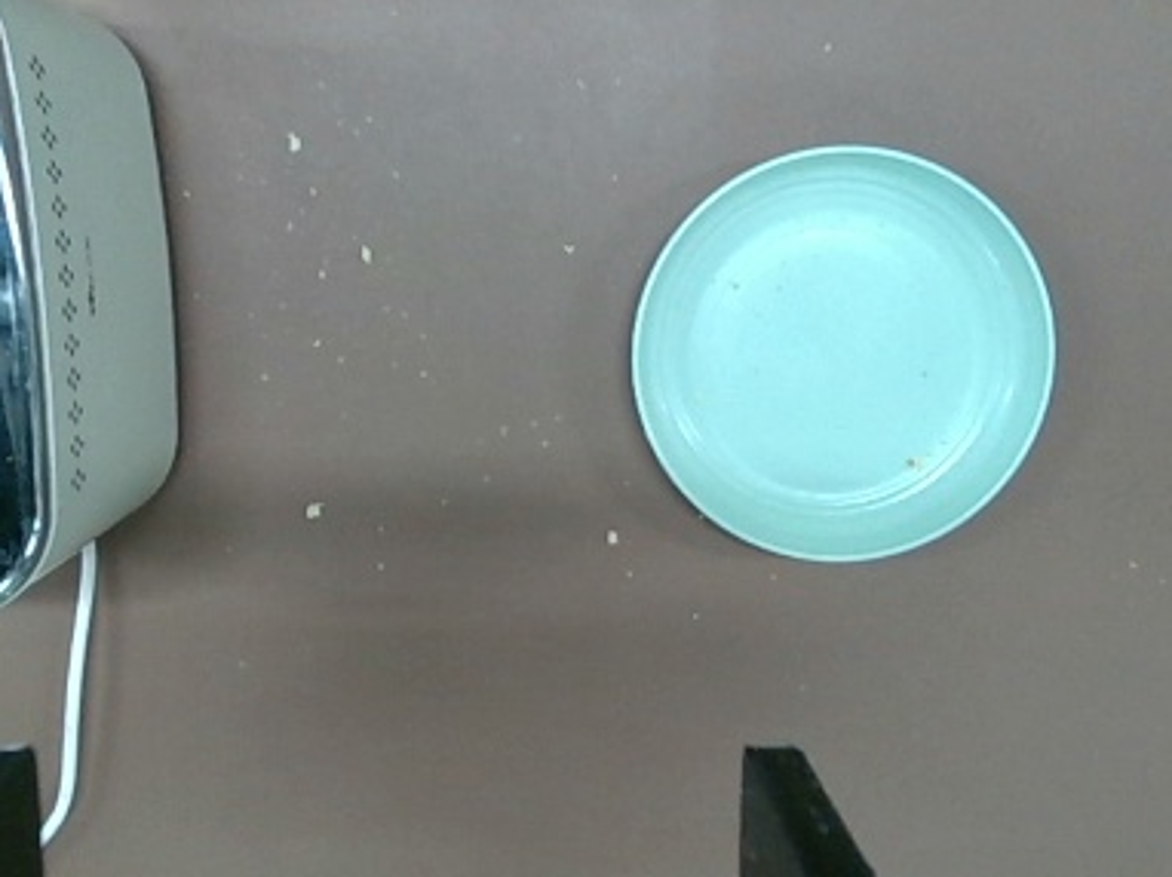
After flipping this image so top swaps with bottom, is the blue plate @ (845, 317) on the right or left? right
Cutting the print down the middle and keeping only the left piece, would you still have most of the blue plate @ (845, 317)? no
